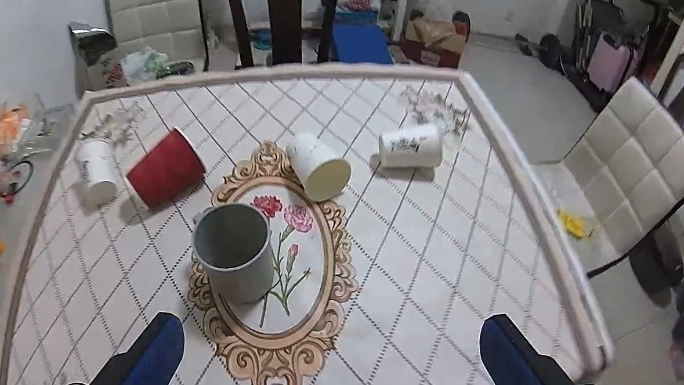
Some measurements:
The distance from the camera to the oval flower mat near (299, 331) is 40.4 centimeters.
A straight line from the small white mug near (411, 148) to the cream chair near (636, 174) would be 80.6 centimeters long.
Taking depth into account, the red cup near (167, 174) and the white diamond-pattern cloth near (427, 261) are 38.1 centimeters apart.
Width-wise, the cream cup near (319, 165) comes in at 6.5 centimeters.
Taking its longest dimension, the small white mug near (411, 148) measures about 9.8 centimeters.
